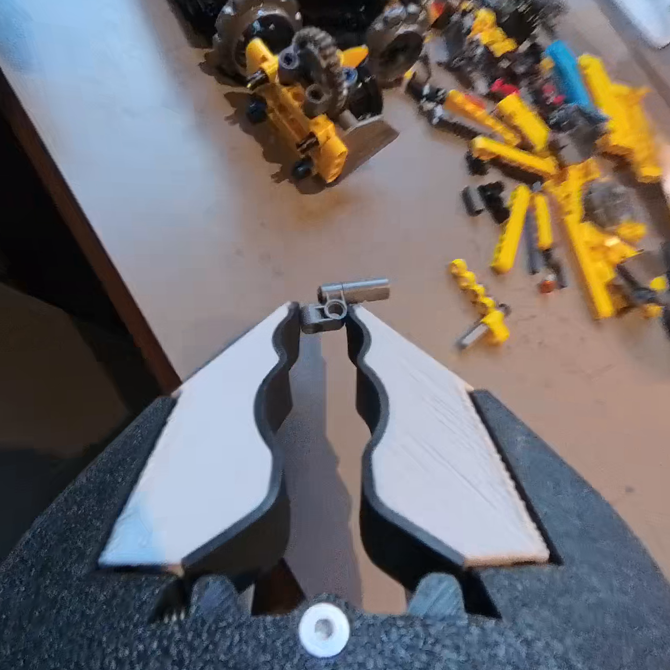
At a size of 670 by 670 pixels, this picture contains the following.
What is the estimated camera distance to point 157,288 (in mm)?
153

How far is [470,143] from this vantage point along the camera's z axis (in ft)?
0.896

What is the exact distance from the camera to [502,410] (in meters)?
0.091

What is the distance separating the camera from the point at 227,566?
64 millimetres

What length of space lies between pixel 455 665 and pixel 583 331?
0.822 feet

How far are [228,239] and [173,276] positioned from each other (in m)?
0.028

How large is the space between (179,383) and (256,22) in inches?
5.82

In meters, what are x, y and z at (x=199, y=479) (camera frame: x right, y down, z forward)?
(-0.024, 0.025, 0.074)

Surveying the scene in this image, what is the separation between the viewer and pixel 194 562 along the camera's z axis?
0.061 metres

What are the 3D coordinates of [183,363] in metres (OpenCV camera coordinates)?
(-0.052, 0.010, 0.147)

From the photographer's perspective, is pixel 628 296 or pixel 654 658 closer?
pixel 654 658

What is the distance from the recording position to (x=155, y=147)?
17.3 cm

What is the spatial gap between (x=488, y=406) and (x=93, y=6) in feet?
0.728

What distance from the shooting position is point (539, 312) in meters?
0.245

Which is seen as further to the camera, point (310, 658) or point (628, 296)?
point (628, 296)

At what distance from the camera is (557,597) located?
58 mm

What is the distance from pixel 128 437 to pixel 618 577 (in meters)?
0.084

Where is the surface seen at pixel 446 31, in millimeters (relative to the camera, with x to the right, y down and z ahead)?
(72, -196, 290)

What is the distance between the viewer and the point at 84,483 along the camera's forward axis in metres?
0.072

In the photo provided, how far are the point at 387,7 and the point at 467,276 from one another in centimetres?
15.3
